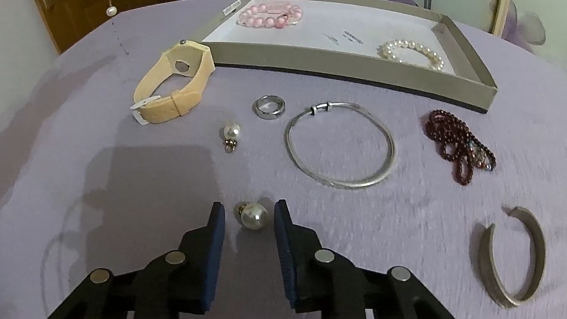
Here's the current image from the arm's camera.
If this image were projected onto a see-through screen, is the watch on the left or right for viewers on the projector's side?
A) right B) left
B) left
Is a small cleared corner of the counter enough for the round pearl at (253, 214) if it's enough for the watch?
A) yes B) no
A) yes
Would a depth camera at this viewpoint give the round pearl a lesser depth reading than the watch?
A) no B) yes
B) yes
Stretching a string straight from the camera to each, which of the watch or the round pearl needs less string?
A) the round pearl B) the watch
A) the round pearl
Which would take less wrapping paper to cover completely, the watch or the round pearl?
A) the watch B) the round pearl
B) the round pearl
If the camera were level and pointing due south, would the watch be toward the west or east?
A) west B) east
B) east
